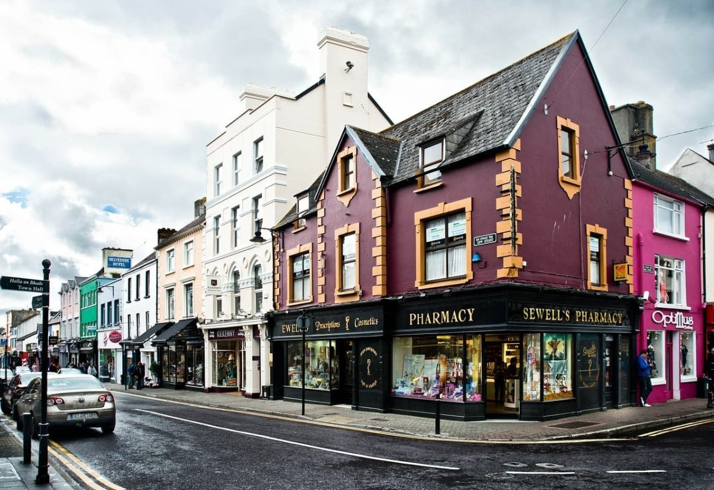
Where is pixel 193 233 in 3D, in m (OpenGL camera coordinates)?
(-9.63, 0.67, -36.63)

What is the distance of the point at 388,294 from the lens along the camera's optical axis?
20.6 m

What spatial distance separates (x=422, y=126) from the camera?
2301 centimetres

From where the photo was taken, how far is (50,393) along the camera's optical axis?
48.2ft

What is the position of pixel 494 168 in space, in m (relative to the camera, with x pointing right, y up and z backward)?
(3.84, 2.13, -17.42)

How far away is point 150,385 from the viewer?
38.6 meters

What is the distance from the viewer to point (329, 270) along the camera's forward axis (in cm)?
2363

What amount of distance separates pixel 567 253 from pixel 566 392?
402cm

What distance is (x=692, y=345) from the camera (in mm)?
23866

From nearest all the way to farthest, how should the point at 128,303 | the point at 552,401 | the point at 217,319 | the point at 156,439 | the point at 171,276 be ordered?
the point at 156,439
the point at 552,401
the point at 217,319
the point at 171,276
the point at 128,303

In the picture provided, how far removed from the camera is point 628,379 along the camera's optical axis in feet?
67.0

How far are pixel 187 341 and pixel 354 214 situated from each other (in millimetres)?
17519

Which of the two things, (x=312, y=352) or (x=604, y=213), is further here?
(x=312, y=352)

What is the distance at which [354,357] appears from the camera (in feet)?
70.9

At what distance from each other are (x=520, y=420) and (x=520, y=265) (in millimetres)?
4213

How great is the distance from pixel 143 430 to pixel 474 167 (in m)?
11.5

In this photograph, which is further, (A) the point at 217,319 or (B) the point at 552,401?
(A) the point at 217,319

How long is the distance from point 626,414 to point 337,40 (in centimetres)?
2094

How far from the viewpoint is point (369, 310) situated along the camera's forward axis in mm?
20811

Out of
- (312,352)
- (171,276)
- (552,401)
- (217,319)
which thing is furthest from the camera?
(171,276)

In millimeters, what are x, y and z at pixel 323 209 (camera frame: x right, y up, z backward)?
(-1295, 1365, -24089)

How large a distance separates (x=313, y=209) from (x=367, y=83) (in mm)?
9592

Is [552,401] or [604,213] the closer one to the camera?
[552,401]
